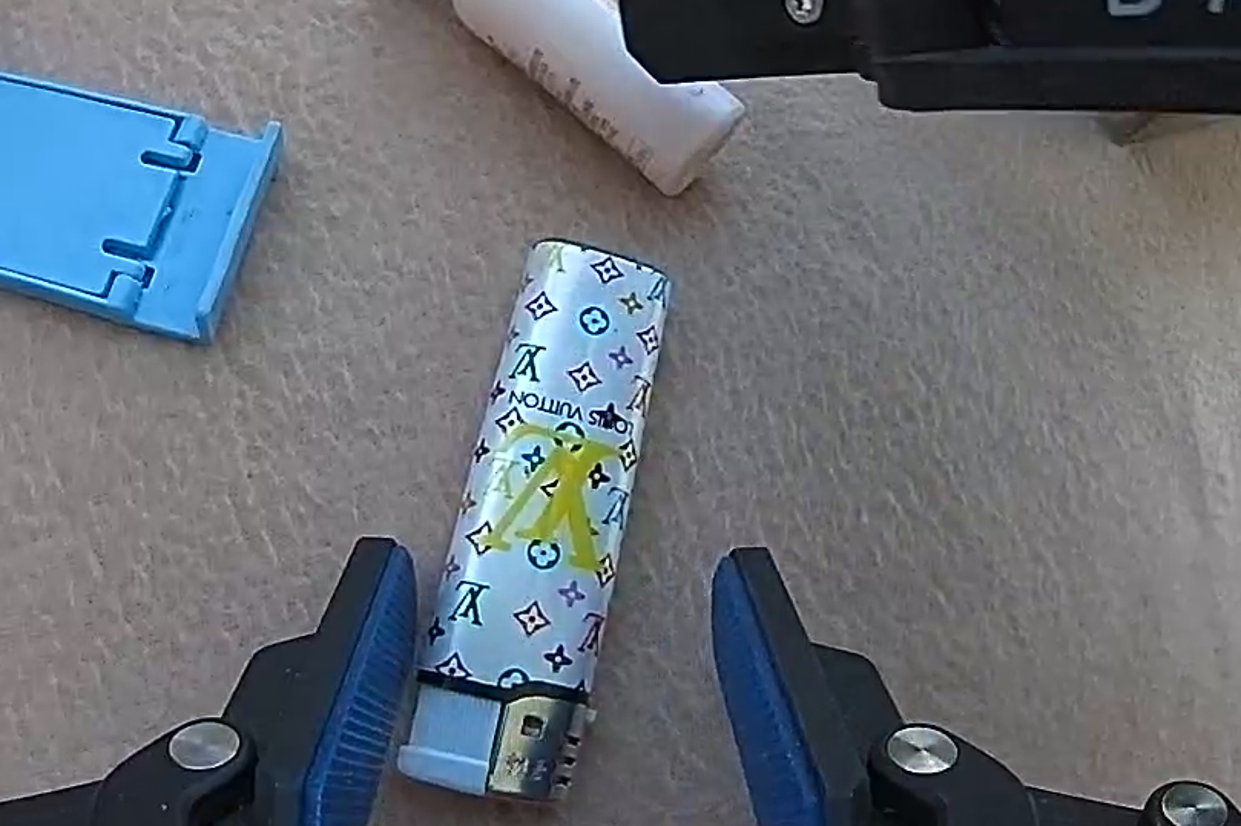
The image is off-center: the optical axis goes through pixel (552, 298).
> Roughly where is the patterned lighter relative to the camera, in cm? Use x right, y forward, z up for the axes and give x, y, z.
-0.7, 12.9, -4.5
